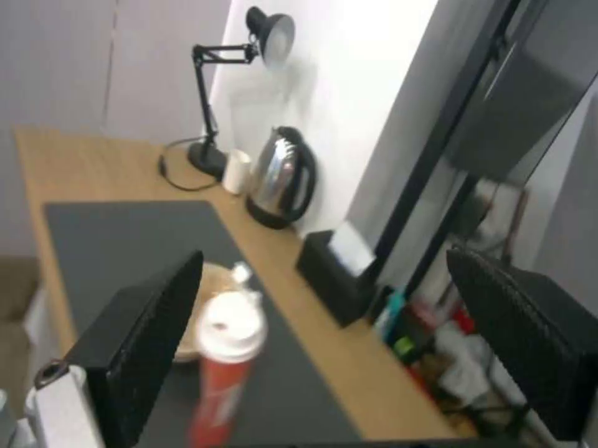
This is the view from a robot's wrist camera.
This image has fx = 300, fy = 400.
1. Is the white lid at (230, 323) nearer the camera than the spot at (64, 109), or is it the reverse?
the white lid at (230, 323)
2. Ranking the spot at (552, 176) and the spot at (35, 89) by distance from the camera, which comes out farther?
the spot at (552, 176)
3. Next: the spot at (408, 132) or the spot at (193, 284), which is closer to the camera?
the spot at (193, 284)
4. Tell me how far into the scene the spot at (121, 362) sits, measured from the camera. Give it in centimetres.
approximately 7.0 cm
